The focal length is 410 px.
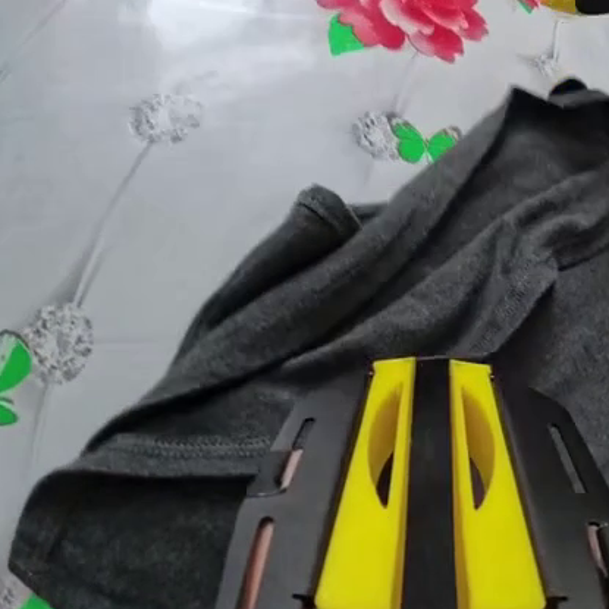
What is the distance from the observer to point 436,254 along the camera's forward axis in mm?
210

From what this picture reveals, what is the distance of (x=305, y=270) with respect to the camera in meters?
0.188

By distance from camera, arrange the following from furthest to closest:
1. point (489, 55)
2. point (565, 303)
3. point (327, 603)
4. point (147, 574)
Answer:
point (489, 55)
point (565, 303)
point (147, 574)
point (327, 603)

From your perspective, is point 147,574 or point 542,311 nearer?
point 147,574

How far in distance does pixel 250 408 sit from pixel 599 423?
0.675 ft

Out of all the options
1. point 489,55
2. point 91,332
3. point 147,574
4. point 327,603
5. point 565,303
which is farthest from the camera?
point 489,55

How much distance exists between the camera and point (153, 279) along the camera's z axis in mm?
188

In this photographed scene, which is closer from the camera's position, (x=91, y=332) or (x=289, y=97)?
(x=91, y=332)

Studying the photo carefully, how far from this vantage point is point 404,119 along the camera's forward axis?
23.4 centimetres

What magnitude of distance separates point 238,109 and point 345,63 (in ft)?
0.247

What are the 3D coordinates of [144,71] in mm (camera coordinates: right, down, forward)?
(-96, -128, 211)

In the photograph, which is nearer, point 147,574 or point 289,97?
point 147,574

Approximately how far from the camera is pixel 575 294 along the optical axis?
0.725 ft

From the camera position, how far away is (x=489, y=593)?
0.051m

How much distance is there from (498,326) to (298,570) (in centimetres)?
17.6

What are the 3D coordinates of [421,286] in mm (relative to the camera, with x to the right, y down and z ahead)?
(57, -9, 199)

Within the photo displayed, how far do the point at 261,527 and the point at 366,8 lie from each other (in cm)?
31.0

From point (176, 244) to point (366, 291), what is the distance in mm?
91

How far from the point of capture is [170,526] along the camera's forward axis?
0.149 m

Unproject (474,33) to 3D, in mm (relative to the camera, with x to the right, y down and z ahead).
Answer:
(115, -219, 271)

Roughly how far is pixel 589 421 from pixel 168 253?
0.250 metres

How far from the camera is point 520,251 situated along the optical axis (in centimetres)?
21.9

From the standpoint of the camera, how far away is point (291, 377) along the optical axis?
0.176m
